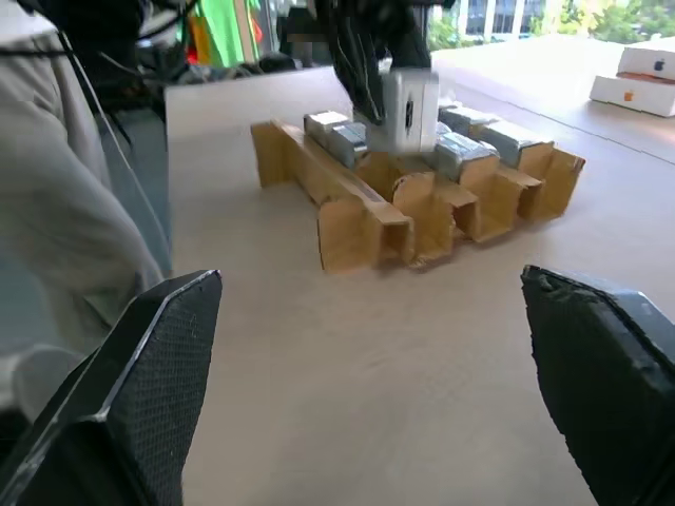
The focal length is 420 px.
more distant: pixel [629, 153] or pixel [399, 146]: Pixel [629, 153].
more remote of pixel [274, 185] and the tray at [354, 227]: Pixel [274, 185].
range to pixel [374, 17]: 23.0 cm.
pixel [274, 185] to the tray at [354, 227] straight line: 13.1 cm.
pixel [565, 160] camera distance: 24.9 cm.
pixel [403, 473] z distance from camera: 13.8 cm.
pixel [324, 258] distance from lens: 23.0 cm.
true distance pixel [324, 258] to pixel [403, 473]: 11.9 cm.
